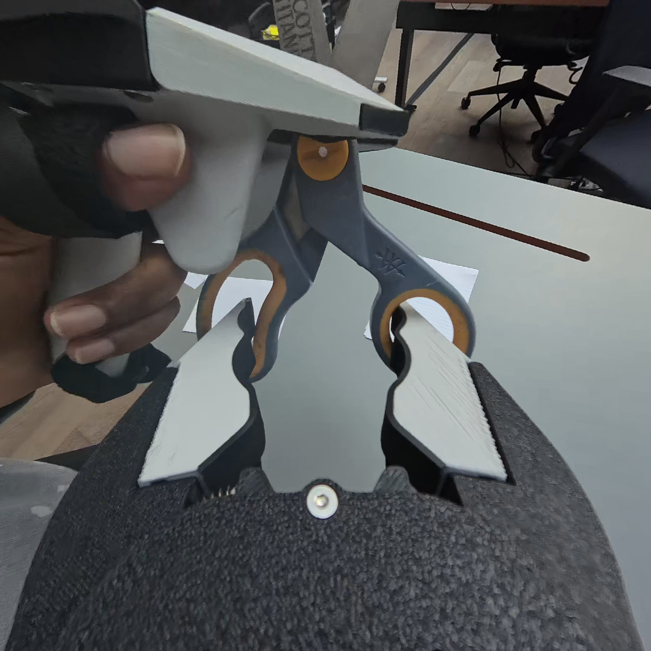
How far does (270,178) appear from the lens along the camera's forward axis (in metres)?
0.109

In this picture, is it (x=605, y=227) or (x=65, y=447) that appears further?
(x=65, y=447)

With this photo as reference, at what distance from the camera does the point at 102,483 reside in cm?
5.8

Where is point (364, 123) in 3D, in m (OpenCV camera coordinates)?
(0.011, -0.056, 0.075)

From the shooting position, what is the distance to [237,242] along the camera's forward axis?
3.35 inches

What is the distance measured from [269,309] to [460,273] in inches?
18.05

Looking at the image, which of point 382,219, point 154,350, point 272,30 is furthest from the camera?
point 272,30

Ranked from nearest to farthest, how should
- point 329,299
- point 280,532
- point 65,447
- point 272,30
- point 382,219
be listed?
point 280,532, point 329,299, point 382,219, point 65,447, point 272,30

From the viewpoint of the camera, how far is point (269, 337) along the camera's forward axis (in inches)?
4.61

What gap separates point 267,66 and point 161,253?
8.1 centimetres

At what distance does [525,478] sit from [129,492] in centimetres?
8.4

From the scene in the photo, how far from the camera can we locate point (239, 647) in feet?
0.120

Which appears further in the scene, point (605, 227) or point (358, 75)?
point (605, 227)

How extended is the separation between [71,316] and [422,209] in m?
0.608

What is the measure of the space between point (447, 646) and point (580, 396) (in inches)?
18.65

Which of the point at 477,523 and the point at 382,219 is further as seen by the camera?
the point at 382,219

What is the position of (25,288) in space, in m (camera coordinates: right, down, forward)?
(-0.100, -0.012, 0.090)

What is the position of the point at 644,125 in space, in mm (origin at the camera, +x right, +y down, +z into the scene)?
(1174, -737, 1009)

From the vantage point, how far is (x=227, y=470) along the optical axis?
0.216ft

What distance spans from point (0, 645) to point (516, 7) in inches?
82.30

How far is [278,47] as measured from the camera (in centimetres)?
134.6

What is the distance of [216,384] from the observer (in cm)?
8.2

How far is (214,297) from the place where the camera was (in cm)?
14.0
